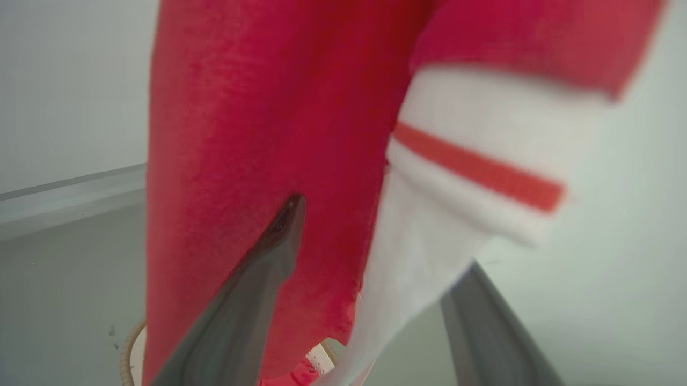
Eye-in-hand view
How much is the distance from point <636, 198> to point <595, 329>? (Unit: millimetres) Around 280 mm.
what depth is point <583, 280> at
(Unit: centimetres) Around 52.2 cm.
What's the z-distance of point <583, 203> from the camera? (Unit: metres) Around 0.492 m.
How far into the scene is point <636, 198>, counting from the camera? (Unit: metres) Around 0.437 m.
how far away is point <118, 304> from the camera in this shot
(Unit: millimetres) Around 530 mm.
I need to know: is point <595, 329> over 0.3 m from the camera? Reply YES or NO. YES.
